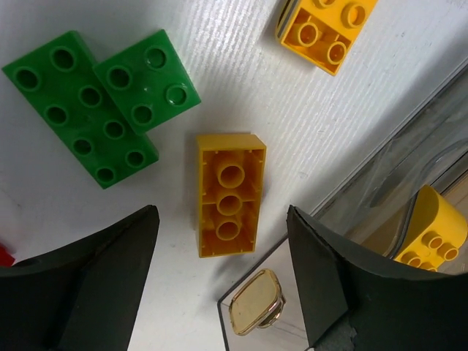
### The gold clasp fixed: must the gripper move left to align with it?
No.

### The gold clasp is the goal: which vertical direction on screen gets the upside-down yellow brick at 229,194 there?
Down.

